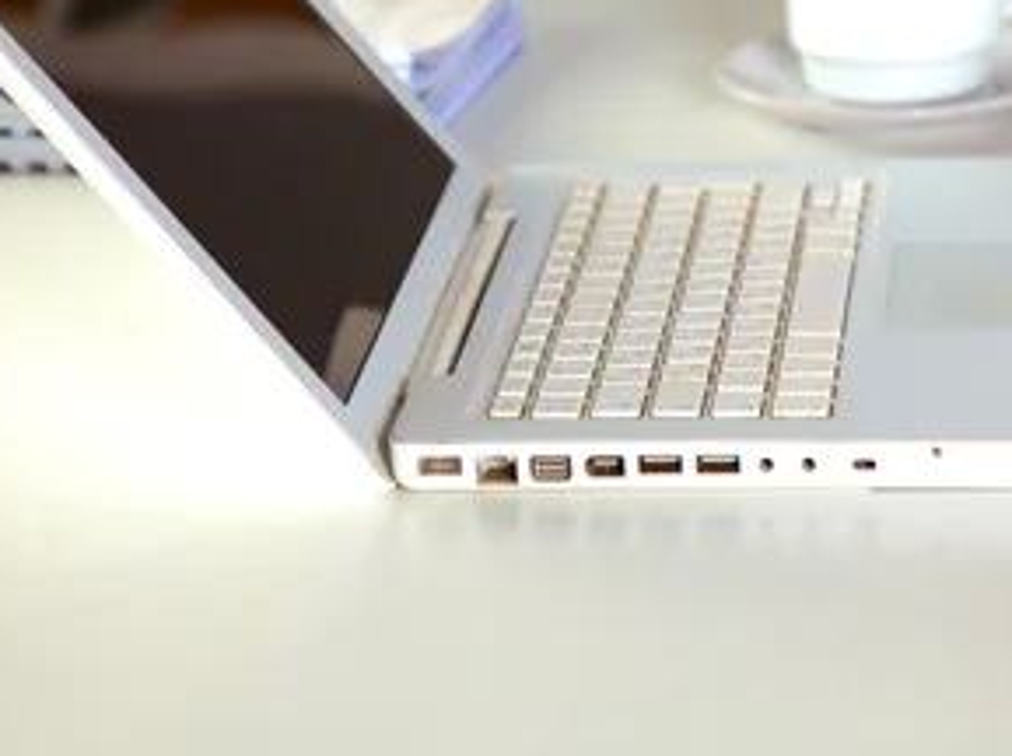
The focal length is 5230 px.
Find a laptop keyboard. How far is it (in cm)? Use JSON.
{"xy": [688, 302], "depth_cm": 184.6}
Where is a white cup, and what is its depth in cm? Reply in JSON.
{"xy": [905, 5], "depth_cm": 209.5}
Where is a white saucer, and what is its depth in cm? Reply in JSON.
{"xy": [807, 106], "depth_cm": 210.6}
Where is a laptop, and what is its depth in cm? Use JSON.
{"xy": [544, 246], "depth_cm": 190.6}
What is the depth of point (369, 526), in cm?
172.4
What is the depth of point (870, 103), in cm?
210.9
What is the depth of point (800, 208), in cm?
194.8
